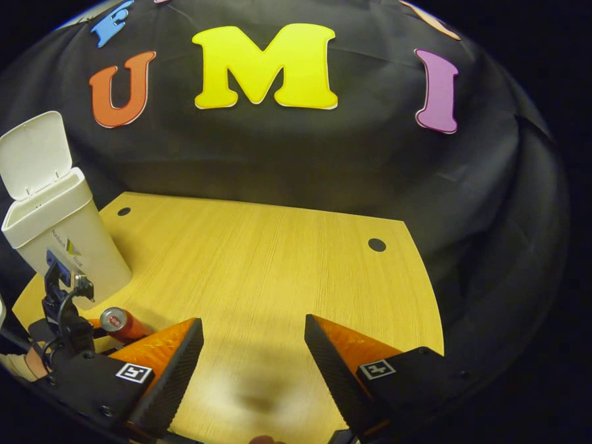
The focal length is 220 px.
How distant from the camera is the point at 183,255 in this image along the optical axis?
1.453 feet

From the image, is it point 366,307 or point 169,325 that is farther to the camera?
point 366,307

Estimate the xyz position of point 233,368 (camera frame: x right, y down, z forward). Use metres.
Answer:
(-0.087, 0.271, 0.254)

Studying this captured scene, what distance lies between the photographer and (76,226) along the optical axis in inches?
8.02

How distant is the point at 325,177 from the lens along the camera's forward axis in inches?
22.44

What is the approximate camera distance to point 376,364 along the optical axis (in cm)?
7.2

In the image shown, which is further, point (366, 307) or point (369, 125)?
point (369, 125)

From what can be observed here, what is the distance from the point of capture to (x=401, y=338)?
0.32 meters

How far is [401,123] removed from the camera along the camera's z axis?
0.43 meters

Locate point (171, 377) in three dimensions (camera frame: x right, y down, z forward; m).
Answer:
(-0.053, 0.084, 0.060)

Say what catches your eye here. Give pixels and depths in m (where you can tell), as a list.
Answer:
- bin (71, 238)
- tilted can (119, 322): 0.177 m
- wooden table (259, 267): 0.449 m

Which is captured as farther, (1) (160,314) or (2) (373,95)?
(2) (373,95)

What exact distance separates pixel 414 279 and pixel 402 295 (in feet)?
0.25

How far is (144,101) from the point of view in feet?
1.32

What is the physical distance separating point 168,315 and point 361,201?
1.969 ft

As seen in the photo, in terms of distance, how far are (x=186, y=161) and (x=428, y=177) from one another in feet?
2.35

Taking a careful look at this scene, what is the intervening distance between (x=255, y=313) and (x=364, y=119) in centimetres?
54.1

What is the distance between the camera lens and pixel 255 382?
0.24 meters
